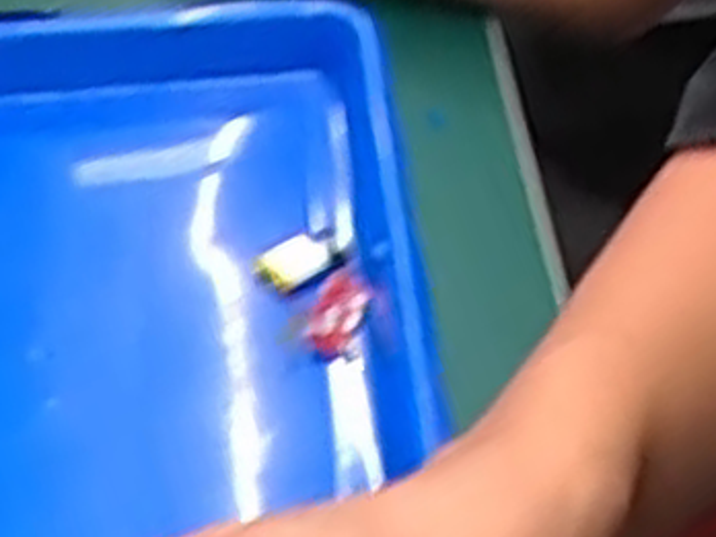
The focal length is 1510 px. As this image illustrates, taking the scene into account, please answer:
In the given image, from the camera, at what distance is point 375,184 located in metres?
0.55

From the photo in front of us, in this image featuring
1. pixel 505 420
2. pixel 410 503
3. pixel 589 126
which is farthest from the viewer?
pixel 589 126

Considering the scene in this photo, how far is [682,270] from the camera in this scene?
40.6 cm

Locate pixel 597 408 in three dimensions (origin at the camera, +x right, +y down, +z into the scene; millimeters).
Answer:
(53, 31, 334)

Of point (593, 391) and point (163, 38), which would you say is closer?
point (593, 391)

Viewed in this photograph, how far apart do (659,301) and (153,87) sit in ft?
0.92

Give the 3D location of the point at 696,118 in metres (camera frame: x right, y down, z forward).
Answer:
(0.102, -0.045, 0.448)

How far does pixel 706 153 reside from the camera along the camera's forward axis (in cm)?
44.7

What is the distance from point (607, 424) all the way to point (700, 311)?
0.07m

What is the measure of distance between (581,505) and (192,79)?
13.62 inches

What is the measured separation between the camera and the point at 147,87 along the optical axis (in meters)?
0.61

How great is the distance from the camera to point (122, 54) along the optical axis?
0.60 metres

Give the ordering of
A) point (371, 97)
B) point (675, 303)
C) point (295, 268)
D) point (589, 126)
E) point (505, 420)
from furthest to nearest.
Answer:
point (589, 126) → point (371, 97) → point (295, 268) → point (675, 303) → point (505, 420)

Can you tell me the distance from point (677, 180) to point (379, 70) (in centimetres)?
15.6

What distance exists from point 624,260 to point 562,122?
381 millimetres

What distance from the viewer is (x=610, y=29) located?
2.044 ft

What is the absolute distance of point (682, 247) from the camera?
0.42m

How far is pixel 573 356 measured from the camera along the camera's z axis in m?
0.36

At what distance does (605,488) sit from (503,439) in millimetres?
27

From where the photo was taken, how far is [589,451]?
318mm

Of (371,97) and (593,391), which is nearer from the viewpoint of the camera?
(593,391)

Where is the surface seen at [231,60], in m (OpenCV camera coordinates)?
(-0.050, -0.083, 0.607)
